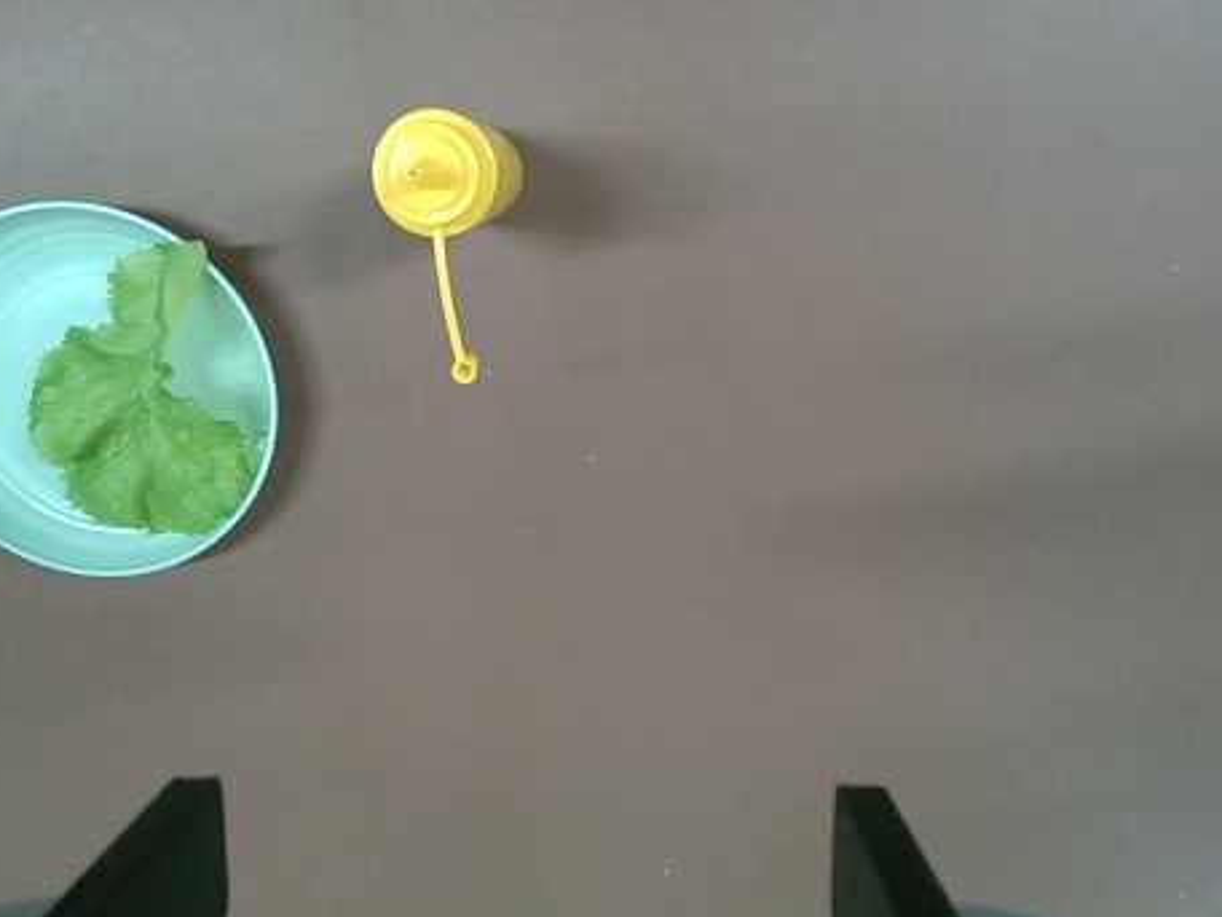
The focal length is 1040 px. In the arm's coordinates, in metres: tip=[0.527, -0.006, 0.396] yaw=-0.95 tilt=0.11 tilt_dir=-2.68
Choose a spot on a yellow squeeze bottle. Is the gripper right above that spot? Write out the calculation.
Yellow squeeze bottle: pixel (446, 170)
Spot straight below the gripper: (591, 371)
Gap right in the picture ≈ -0.048 m
Gap up in the picture ≈ 0.103 m
Picture right, in the arm's axes = (cos(yaw), sin(yaw)) = (cos(-0.95), sin(-0.95)) = (0.582, -0.813)
Picture up, in the arm's axes = (-sin(yaw), cos(yaw)) = (0.813, 0.582)
Move = gap right · picture right + gap up · picture up = -0.048 · (0.582, -0.813) + 0.103 · (0.813, 0.582) = (0.056, 0.099) m
New position = tip + move = (0.527, -0.006) + (0.056, 0.099) = (0.583, 0.093) m
Length of the move = √(0.056² + 0.099²) = 0.114 m
Lined up (within 0.02 m)? 0.114 ≥ 0.02, so no
